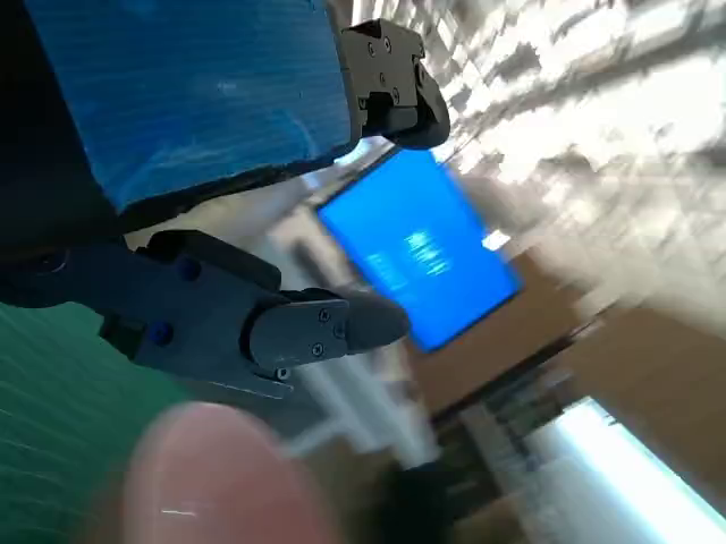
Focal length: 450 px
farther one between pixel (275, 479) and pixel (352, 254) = pixel (352, 254)
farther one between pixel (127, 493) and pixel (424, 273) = pixel (424, 273)
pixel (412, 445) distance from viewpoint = 1.22 meters
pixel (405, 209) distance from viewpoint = 1.20 meters
